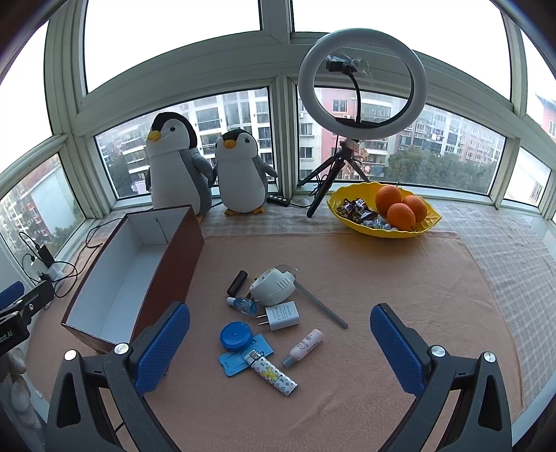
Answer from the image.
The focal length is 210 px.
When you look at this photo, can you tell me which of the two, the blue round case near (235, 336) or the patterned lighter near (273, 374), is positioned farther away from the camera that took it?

the blue round case

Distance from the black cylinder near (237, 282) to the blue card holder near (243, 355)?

13.3cm

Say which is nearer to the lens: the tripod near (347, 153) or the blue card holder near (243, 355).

the blue card holder

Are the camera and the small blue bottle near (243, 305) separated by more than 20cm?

yes

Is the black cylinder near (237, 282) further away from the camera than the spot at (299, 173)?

no

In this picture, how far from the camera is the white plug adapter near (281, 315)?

31.2cm

